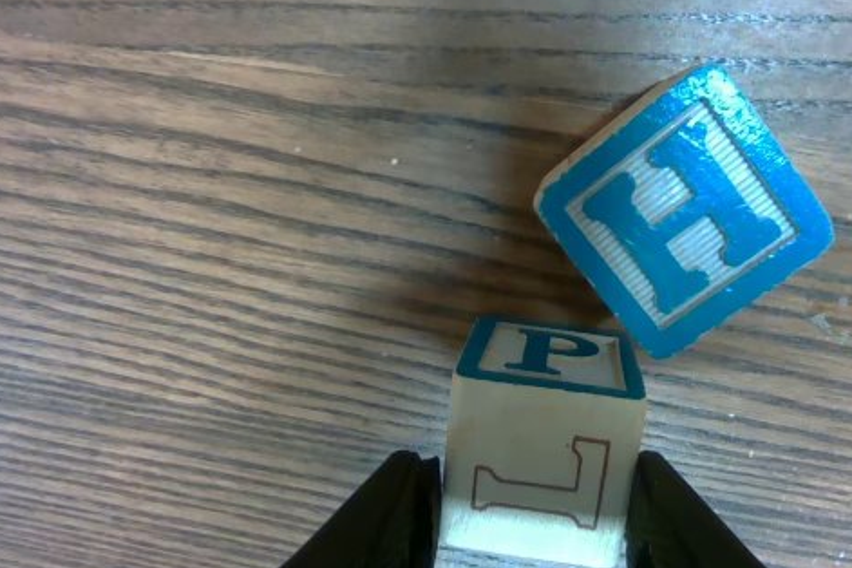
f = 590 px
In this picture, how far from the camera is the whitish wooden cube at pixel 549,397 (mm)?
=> 87mm
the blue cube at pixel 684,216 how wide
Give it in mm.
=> 30mm
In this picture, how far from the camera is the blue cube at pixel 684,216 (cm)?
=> 7.8cm
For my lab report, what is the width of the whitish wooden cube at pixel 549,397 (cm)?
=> 2.8cm
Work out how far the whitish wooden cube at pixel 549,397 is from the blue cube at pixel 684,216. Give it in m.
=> 0.033m
